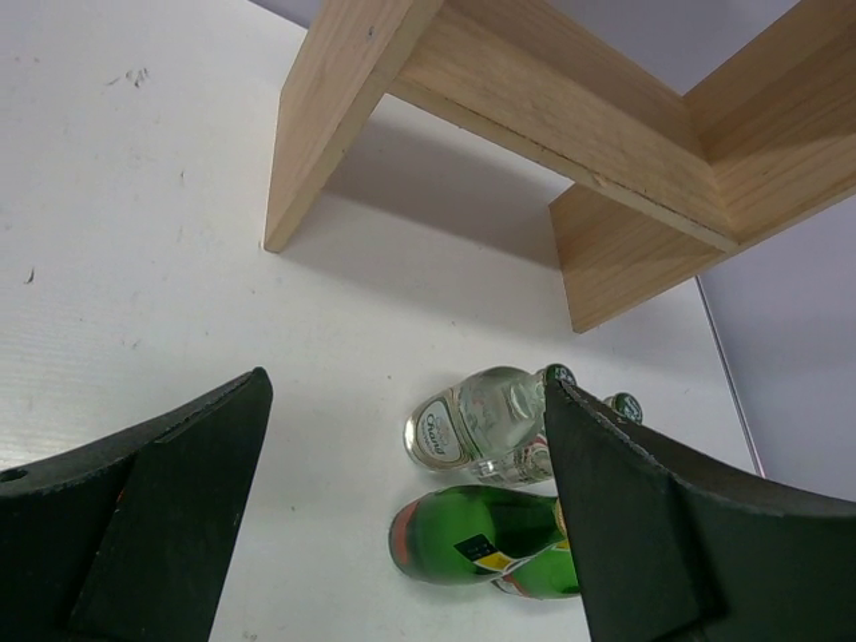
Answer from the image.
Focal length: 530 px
Question: Please report the left/right offset of the green bottle seen at 468,535 from the gripper. Use cm. No need to be exact. Don't use digits.
Answer: Right by three centimetres.

Question: Could you estimate how far the green bottle seen at 468,535 is from the camera, in cm? No need to be exact. Don't use digits.
Answer: Thirty-three centimetres.

